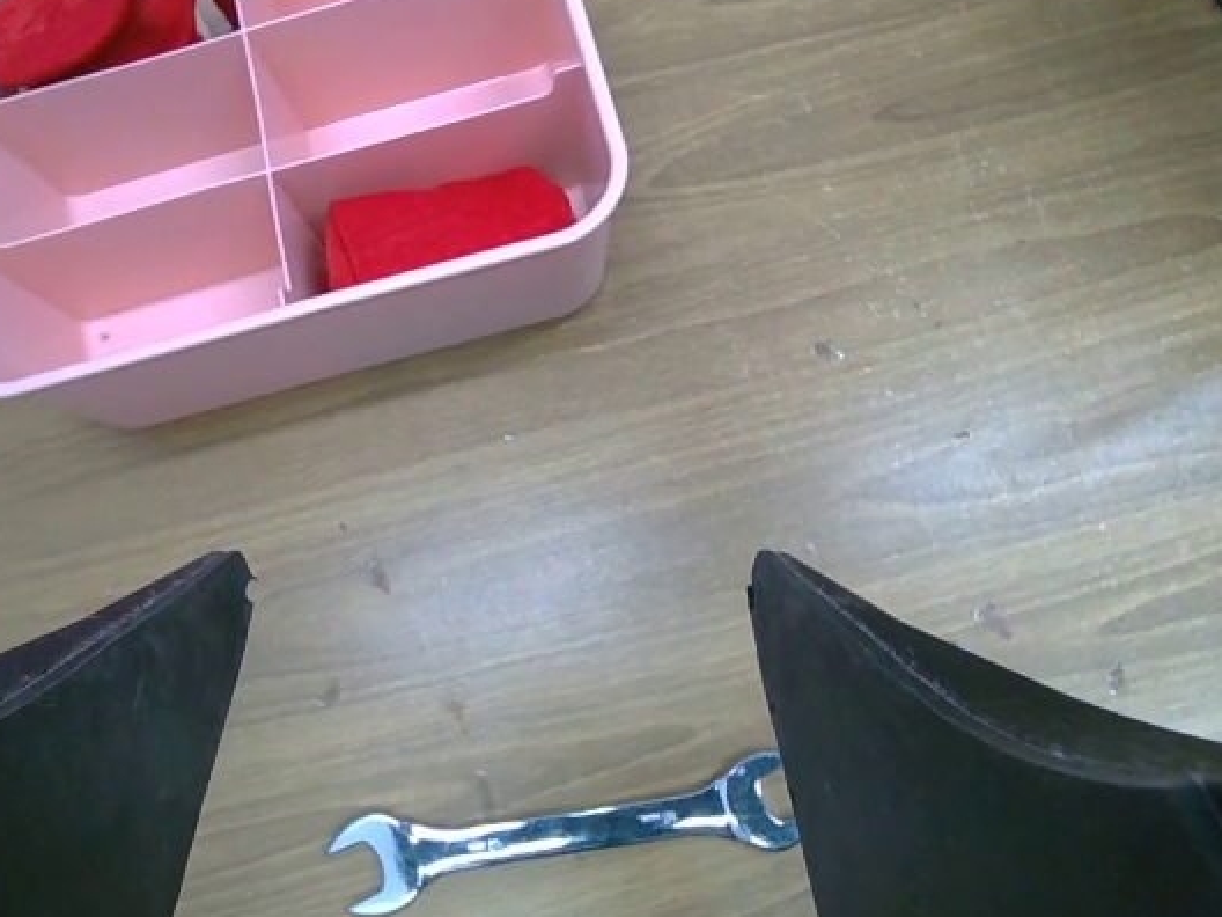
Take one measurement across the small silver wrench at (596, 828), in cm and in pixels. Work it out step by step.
Real span: about 13.8 cm
Endpoints: (380, 864), (764, 801)
Span in pixels = sqrt((764 - 380)^2 + (864 - 801)^2) = 389 px
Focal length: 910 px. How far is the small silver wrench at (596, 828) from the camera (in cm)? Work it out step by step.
Depth = focal length * real span / span in pixels = 910 * 13.8 / 389 = 32.3 cm
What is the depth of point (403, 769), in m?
0.332
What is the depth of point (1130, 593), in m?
0.319
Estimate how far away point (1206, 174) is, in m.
0.349
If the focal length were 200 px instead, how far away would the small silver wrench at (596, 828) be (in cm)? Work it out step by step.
Depth = focal length * real span / span in pixels = 200 * 13.8 / 389 = 7.1 cm
